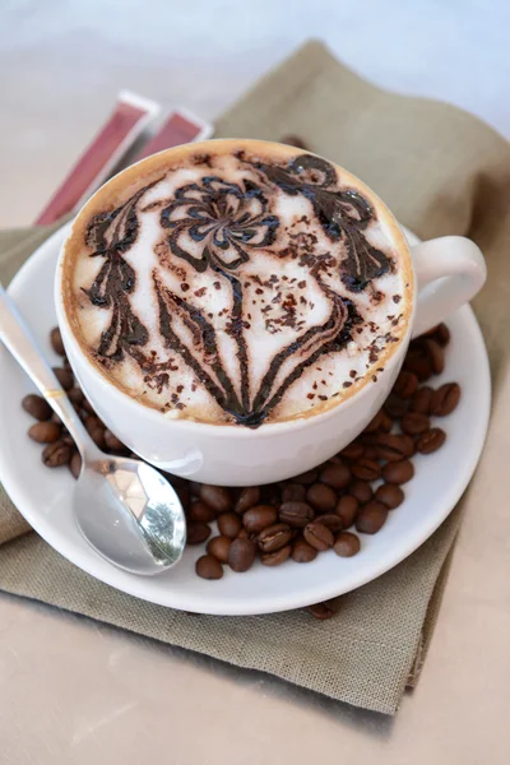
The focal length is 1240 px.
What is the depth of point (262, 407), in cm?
32.9
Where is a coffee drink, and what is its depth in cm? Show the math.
Pixel: (236, 283)
Opposite edges: (65, 273), (409, 293)
Size in the image = √((409 - 65)² + (293 - 273)²) = 345 px
Real size ≈ 9.7 cm
Depth = focal length × real size / size in the image = 1240 × 9.7 / 345 = 34.9 cm
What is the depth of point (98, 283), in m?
0.348
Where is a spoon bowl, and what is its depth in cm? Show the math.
Pixel: (129, 514)
Opposite edges: (86, 462), (172, 565)
Size in the image = √((172 - 86)² + (565 - 462)²) = 134 px
Real size ≈ 3.9 cm
Depth = focal length × real size / size in the image = 1240 × 3.9 / 134 = 36.1 cm
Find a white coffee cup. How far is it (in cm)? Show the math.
Pixel: (281, 439)
Opposite edges: (135, 450), (483, 282)
Size in the image = √((483 - 135)² + (450 - 282)²) = 386 px
Real size ≈ 10.5 cm
Depth = focal length × real size / size in the image = 1240 × 10.5 / 386 = 33.7 cm
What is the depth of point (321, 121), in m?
0.478
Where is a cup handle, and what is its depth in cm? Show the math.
Pixel: (445, 278)
Opposite edges: (416, 335), (464, 237)
Size in the image = √((464 - 416)² + (335 - 237)²) = 109 px
Real size ≈ 3.2 cm
Depth = focal length × real size / size in the image = 1240 × 3.2 / 109 = 36.4 cm
